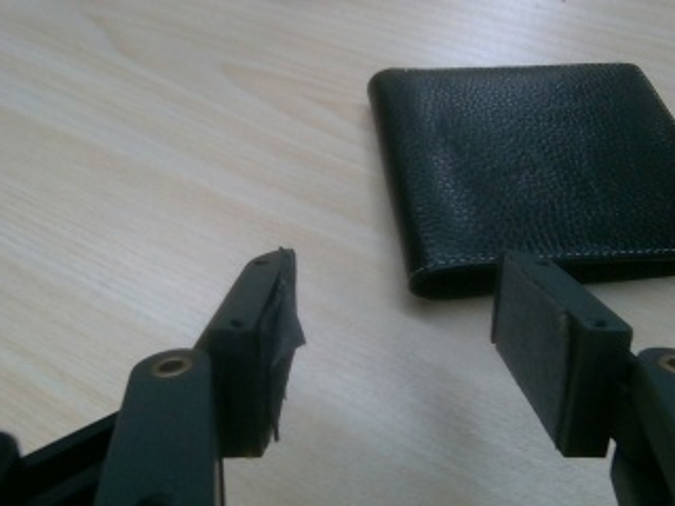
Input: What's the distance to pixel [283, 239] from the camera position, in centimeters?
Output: 15.7 cm
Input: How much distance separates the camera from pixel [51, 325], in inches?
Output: 5.6 in
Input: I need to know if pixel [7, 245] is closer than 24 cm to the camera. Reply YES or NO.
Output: YES
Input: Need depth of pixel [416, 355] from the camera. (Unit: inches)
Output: 5.2 in
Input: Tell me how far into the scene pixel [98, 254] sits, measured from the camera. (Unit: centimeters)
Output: 15.6 cm
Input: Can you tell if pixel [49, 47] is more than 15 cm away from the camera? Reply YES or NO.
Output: YES
